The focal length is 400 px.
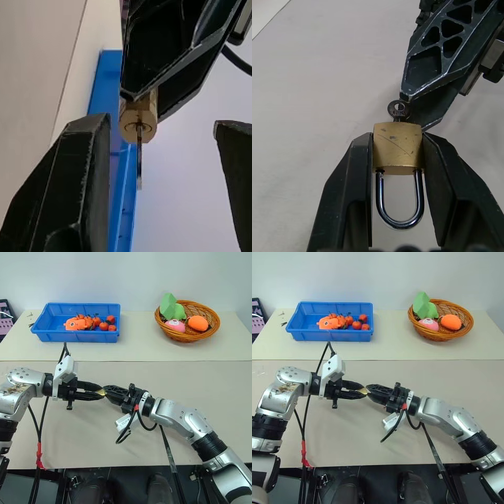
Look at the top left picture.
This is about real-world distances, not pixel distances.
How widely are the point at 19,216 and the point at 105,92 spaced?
0.462 m

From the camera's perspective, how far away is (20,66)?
284 millimetres

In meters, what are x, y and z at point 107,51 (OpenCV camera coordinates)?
(-0.026, -0.104, 0.554)

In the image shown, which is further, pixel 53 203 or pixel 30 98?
pixel 30 98

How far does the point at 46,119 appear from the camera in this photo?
13.94 inches

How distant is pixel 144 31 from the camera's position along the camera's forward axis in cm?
9.4

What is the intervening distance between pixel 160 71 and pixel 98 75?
45.5 centimetres

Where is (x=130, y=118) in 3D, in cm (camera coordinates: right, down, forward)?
(0.1, -0.2, 9.5)

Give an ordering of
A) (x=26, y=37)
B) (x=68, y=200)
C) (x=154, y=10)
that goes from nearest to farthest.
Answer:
(x=68, y=200), (x=154, y=10), (x=26, y=37)

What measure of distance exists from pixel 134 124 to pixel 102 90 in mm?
434

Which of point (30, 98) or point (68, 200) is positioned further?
point (30, 98)

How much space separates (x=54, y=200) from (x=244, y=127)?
5.5 centimetres

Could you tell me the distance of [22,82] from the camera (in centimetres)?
29.1

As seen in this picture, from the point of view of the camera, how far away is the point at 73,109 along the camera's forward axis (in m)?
0.453

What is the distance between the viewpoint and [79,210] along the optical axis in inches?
2.53

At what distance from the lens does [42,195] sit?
6.8 cm

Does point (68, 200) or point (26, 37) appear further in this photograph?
point (26, 37)

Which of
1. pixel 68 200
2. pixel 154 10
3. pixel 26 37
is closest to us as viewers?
pixel 68 200

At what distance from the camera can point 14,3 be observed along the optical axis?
26.3cm

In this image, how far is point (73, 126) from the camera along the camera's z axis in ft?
0.319

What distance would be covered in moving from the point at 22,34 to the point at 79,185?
23.6 centimetres

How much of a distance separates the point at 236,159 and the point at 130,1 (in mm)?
47

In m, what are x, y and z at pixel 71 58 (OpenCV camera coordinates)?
(-0.058, -0.072, 0.423)
